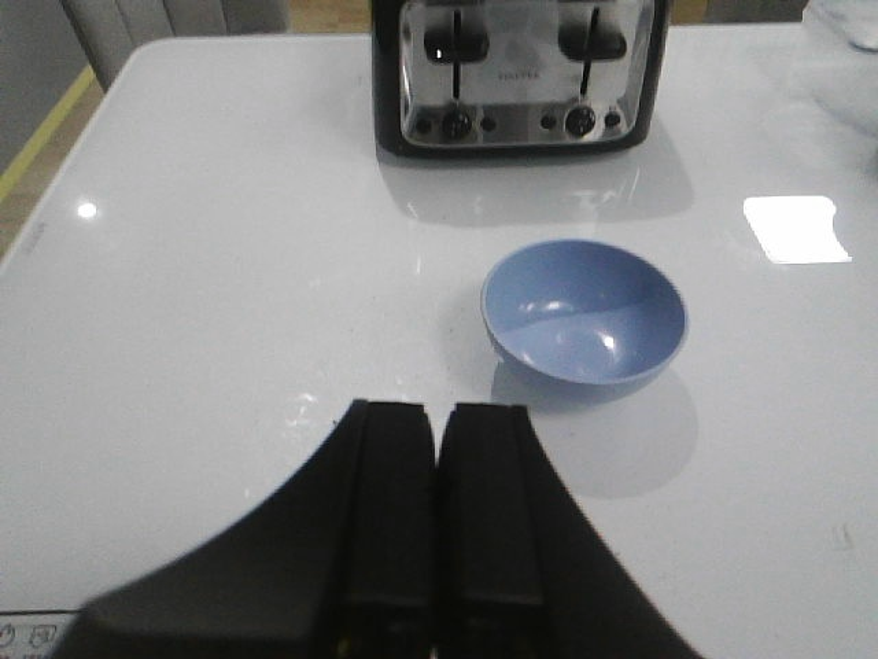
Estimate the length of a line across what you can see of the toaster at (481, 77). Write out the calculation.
Physical span ≈ 25.6 cm
Edge pixels: (373, 77), (657, 77)
Span in the image = 657 - 373 = 284 px
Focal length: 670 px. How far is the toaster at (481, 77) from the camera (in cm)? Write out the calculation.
Distance = focal length · physical span / span in the image = 670 · 25.6 / 284 = 60.4 cm
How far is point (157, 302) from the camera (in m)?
0.531
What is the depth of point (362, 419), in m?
0.108
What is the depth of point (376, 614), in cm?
7.2
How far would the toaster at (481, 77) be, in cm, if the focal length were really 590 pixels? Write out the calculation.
Distance = focal length · physical span / span in the image = 590 · 25.6 / 284 = 53.2 cm
